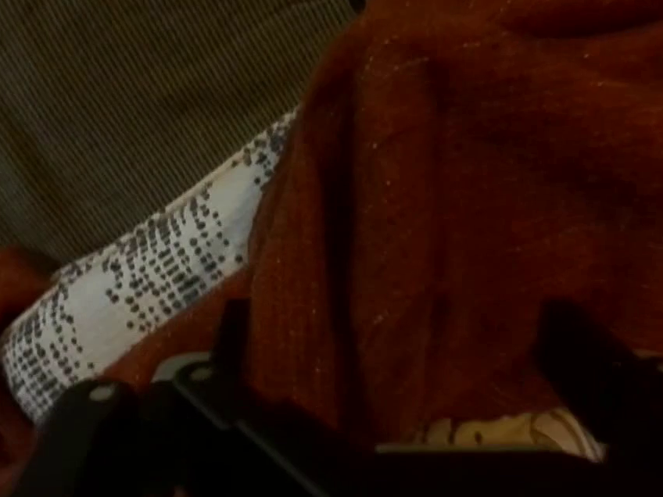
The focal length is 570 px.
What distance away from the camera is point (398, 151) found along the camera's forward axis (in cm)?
27.6

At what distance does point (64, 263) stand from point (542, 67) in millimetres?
428

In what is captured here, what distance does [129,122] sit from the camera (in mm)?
488

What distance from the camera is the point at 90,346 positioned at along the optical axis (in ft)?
1.18

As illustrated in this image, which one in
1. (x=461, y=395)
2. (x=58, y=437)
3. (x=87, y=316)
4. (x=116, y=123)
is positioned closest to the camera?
(x=58, y=437)

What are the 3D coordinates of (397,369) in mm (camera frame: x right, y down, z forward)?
(31, 57, 273)

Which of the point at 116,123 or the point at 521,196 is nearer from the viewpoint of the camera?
the point at 521,196

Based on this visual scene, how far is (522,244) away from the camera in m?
0.28

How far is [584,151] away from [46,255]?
449mm

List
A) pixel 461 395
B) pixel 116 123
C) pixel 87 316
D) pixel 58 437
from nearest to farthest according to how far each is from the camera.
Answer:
pixel 58 437, pixel 461 395, pixel 87 316, pixel 116 123

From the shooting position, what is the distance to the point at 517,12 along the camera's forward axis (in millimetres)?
290

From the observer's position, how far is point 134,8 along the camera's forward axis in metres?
0.47

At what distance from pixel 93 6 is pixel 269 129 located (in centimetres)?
21.8

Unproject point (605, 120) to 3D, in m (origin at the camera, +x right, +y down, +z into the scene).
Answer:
(0.121, -0.057, 0.264)

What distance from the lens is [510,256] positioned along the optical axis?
282 mm

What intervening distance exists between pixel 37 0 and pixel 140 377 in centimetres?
34.7

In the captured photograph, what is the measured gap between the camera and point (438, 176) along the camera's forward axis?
0.906ft

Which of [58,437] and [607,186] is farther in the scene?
[607,186]

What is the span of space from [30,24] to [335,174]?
13.73 inches

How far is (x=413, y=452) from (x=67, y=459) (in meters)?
0.06

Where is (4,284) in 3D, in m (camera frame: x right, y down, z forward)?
(-0.267, 0.030, 0.450)

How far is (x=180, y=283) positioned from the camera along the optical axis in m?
0.35
